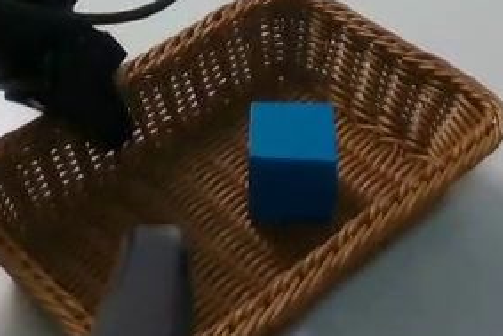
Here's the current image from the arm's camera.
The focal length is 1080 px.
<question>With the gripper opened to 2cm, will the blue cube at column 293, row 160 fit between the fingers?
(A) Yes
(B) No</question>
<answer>B</answer>
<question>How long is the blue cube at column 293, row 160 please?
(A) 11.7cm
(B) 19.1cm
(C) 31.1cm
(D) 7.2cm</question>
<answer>D</answer>
